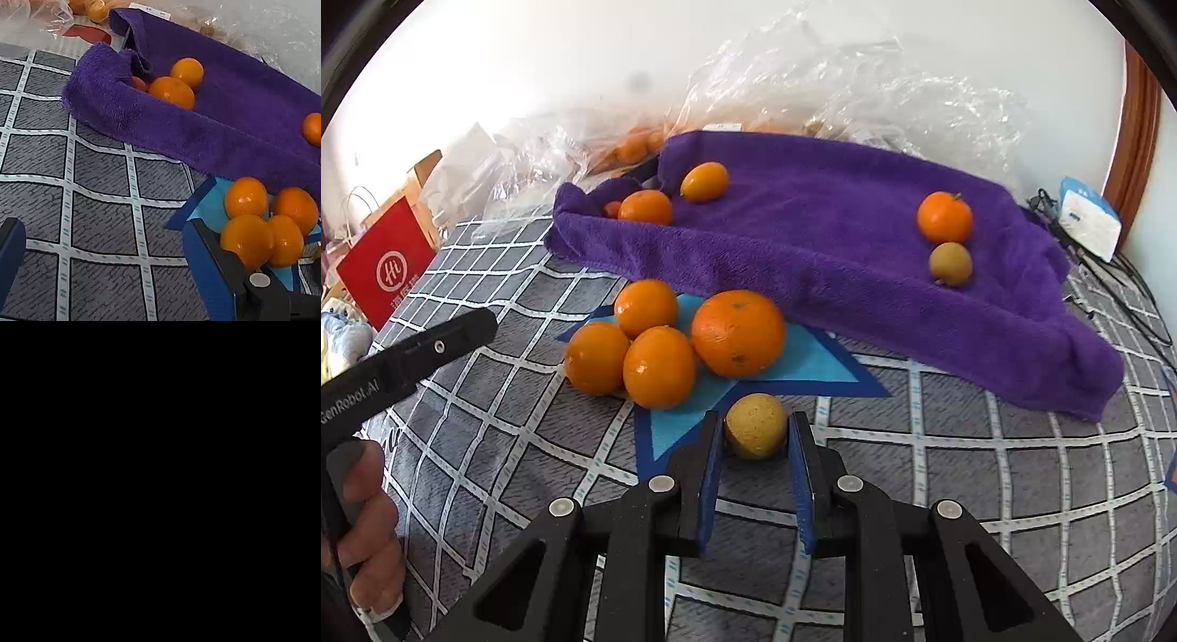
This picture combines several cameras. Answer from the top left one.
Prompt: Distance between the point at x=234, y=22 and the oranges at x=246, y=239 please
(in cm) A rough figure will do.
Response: around 36 cm

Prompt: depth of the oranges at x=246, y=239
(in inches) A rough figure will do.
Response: around 6 in

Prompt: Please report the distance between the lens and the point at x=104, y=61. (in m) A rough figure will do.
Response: around 0.18 m

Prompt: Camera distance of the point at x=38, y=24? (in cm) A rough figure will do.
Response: around 23 cm

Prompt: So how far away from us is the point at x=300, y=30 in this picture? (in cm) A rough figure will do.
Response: around 42 cm

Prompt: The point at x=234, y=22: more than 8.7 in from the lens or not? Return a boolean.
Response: true

